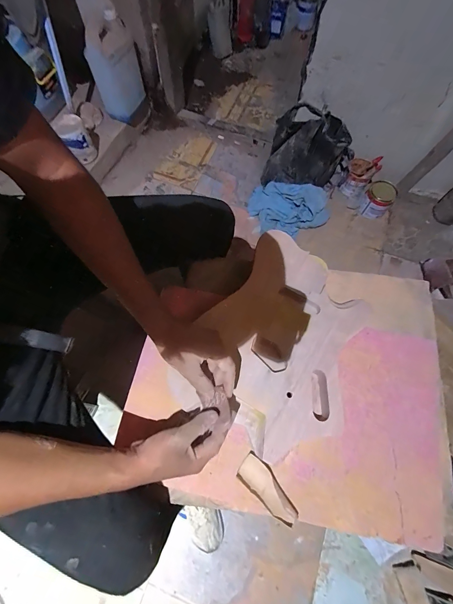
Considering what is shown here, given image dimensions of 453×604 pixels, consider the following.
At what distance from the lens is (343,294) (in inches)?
23.79

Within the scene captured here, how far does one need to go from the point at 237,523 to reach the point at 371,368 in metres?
0.587

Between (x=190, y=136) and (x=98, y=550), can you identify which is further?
(x=190, y=136)

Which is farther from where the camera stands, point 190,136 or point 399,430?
point 190,136

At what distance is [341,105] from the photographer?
1.032m

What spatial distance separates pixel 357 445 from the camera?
500mm

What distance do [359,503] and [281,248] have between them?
0.449m

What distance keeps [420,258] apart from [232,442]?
3.369 feet

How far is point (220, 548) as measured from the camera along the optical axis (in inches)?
30.94

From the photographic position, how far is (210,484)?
470 mm

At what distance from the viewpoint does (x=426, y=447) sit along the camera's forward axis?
498 millimetres

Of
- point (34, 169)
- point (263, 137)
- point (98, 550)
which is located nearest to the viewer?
point (34, 169)

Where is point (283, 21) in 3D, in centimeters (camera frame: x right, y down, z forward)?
(30.4, -148.3, 145.1)

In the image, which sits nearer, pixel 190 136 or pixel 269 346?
pixel 269 346

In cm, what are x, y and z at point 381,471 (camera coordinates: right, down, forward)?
(25.6, 27.8, 48.7)

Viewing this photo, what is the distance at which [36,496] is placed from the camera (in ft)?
1.028

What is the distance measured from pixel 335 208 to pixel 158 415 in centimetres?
106.3

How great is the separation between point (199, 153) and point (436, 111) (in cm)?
87.7

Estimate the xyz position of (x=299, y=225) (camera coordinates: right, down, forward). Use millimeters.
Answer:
(285, -300, 1106)

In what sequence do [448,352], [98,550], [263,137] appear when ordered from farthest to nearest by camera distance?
1. [263,137]
2. [448,352]
3. [98,550]

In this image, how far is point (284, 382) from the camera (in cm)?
49.0

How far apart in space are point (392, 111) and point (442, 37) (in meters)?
0.287

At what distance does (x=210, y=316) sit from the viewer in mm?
519
